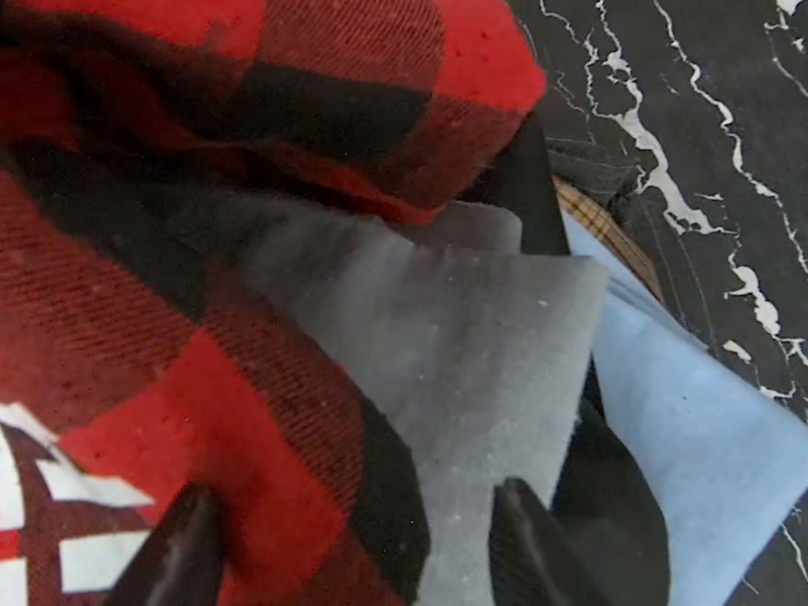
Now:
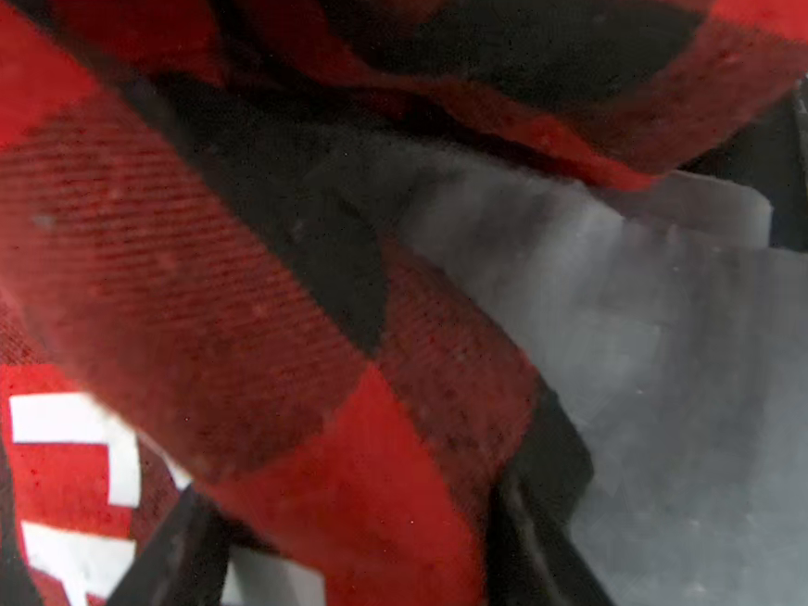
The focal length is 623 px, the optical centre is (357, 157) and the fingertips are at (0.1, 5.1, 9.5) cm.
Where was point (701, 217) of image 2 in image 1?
[472, 236]
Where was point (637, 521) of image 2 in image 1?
[417, 474]
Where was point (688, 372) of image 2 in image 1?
[453, 356]
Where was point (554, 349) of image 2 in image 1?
[359, 351]
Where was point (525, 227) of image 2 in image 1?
[336, 256]
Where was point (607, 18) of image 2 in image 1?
[358, 98]
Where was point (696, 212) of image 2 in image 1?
[469, 232]
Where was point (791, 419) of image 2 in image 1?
[519, 379]
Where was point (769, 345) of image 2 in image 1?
[506, 327]
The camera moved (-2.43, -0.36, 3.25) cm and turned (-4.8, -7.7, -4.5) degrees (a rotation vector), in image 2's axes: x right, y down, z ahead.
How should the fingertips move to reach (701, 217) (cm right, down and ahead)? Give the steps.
Same point in image 1: (472, 236)
Lens distortion: small
Without the rotation = (472, 236) rotated by (4.8, 7.7, 4.5) degrees = (555, 197)
Disparity in x = 555 − 701 = -146 px
Pixels from centre = 555 − 357 = 198 px
Depth = (focal length × move right − pixels from centre × move ahead) ÷ disparity = (623 × (-2.43) − 198 × 3.25) ÷ (-146) = (-1513.89 − 643.5) ÷ (-146) = -2157.39 ÷ (-146) = 14.8 cm
Right of the camera = (x − centre x) × depth ÷ focal length = (701 − 357) × 14.8 ÷ 623 = 8.2 cm
Down from the camera = (y − centre y) × depth ÷ focal length = (217 − 157) × 14.8 ÷ 623 = 1.4 cm
Offset = (right, down, depth) − fingertips = (8.2, 1.4, 14.8) − (0.1, 5.1, 9.5) = (8.1, -3.7, 5.3) cm
Is that point where the fingertips would close? no
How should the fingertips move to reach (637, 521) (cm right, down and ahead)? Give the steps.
Same point in image 1: (417, 474)
Lens distortion: small
Without the rotation = (417, 474) rotated by (4.8, 7.7, 4.5) degrees = (476, 423)
Disparity in x = 476 − 637 = -161 px
Pixels from centre = 476 − 357 = 119 px
Depth = (focal length × move right − pixels from centre × move ahead) ÷ disparity = (623 × (-2.43) − 119 × 3.25) ÷ (-161) = (-1513.89 − 386.75) ÷ (-161) = -1900.64 ÷ (-161) = 11.8 cm
Right of the camera ≈ 5.3 cm
Down from the camera ≈ 6.4 cm
Offset = (right, down, depth) − fingertips = (5.3, 6.4, 11.8) − (0.1, 5.1, 9.5) = (5.2, 1.3, 2.3) cm
Is that point where the fingertips would close? no
